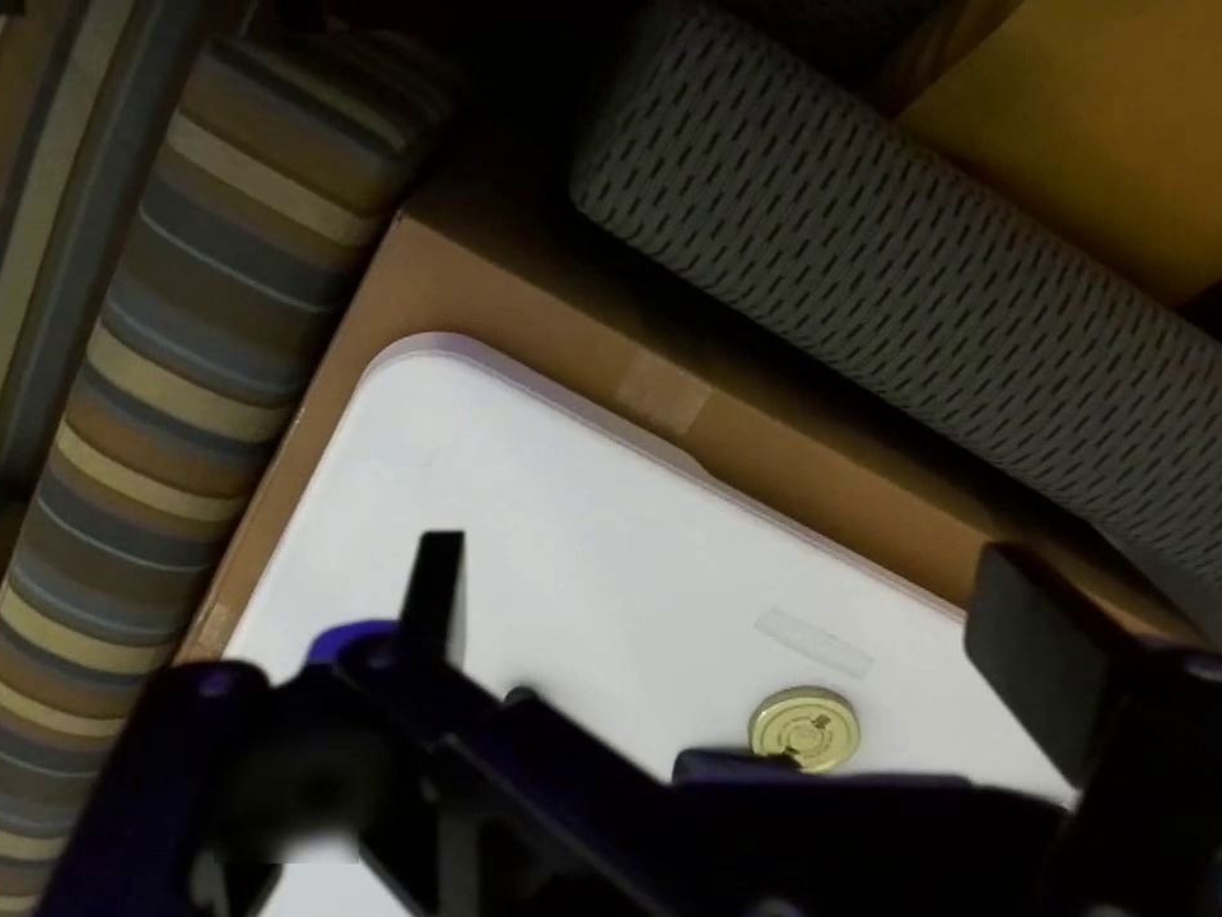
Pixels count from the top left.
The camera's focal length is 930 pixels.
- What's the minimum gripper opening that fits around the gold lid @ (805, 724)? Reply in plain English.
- About 68 mm.
